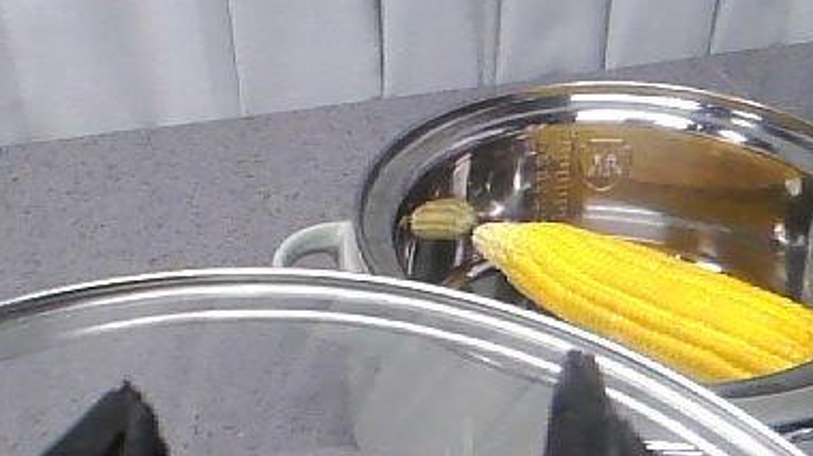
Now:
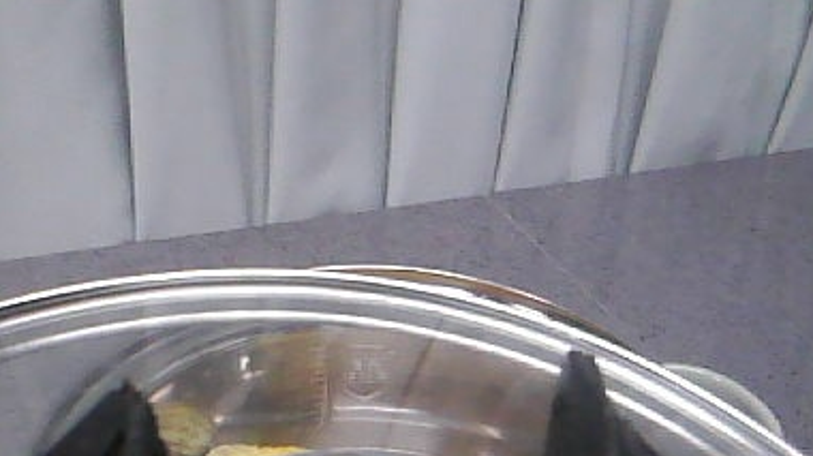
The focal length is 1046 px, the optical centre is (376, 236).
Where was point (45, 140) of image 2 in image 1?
[313, 6]
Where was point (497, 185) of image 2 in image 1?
[713, 46]
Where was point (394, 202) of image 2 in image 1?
[613, 62]
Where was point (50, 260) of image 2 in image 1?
[313, 112]
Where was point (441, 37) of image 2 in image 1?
out of view
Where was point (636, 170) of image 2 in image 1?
out of view
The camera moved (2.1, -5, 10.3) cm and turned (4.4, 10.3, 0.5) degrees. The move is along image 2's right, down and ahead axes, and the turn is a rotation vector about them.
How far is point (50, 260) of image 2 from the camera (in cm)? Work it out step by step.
Same point in image 1: (313, 112)
Lens distortion: small
With the camera's turn undone = (313, 112) rotated by (-4.4, -10.3, -0.5) degrees = (120, 192)
Parallax in x = 120 - 50 = 70 px
Pixels from centre = 120 - 376 = -256 px
Depth = (focal length * move right - pixels from centre * move ahead) / parallax = (1046 * 2.1 - (-256) * 10.3) / 70 = (2196.6 - (-2636.8)) / 70 = 4833.4 / 70 = 69.0 cm
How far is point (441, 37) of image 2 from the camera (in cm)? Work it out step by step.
Same point in image 1: out of view, so can't triangulate
Depth by eye ~ 73.8 cm
